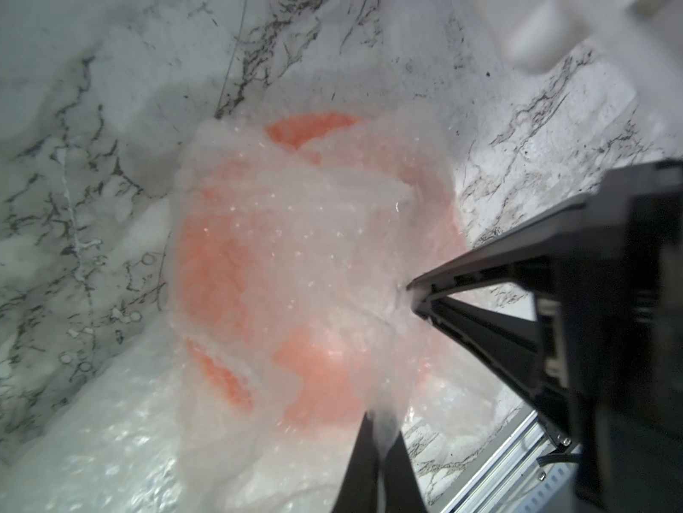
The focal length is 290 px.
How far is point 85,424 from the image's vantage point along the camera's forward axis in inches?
6.33

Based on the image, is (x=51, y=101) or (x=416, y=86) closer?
(x=51, y=101)

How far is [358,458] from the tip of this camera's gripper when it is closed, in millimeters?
24

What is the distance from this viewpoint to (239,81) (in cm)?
14.0

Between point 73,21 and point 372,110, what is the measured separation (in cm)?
12.4

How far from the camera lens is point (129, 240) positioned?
146mm

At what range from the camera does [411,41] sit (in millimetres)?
152

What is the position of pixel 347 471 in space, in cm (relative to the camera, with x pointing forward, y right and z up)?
(6.8, 0.2, -4.8)

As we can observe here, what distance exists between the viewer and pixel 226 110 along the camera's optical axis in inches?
5.59

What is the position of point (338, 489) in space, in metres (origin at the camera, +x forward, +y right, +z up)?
(0.065, 0.000, -0.050)

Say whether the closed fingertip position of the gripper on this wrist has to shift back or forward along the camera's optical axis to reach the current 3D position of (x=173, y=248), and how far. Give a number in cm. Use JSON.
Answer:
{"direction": "forward", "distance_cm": 5.7}

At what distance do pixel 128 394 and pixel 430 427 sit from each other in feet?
0.670

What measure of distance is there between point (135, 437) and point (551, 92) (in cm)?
31.9

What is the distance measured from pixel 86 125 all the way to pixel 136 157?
19 mm

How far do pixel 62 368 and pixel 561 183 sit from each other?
31.9 centimetres

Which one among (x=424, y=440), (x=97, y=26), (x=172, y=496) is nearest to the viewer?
(x=97, y=26)

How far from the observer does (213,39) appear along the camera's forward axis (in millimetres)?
135

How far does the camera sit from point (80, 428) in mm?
161

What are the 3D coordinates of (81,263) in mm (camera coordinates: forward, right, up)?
(144, -117, -3)

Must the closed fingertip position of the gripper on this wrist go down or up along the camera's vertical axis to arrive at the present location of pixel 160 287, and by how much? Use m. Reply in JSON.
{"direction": "up", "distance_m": 0.038}

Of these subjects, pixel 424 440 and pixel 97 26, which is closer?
pixel 97 26

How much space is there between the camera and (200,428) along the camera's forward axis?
0.566 feet

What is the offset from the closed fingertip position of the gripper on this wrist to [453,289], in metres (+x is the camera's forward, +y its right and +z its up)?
(0.013, 0.033, 0.040)

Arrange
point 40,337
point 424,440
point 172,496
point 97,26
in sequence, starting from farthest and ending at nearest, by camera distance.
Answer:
1. point 424,440
2. point 172,496
3. point 40,337
4. point 97,26

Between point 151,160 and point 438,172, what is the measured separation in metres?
0.149

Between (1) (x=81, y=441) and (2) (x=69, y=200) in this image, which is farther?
(1) (x=81, y=441)

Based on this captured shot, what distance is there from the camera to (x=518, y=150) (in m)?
0.184
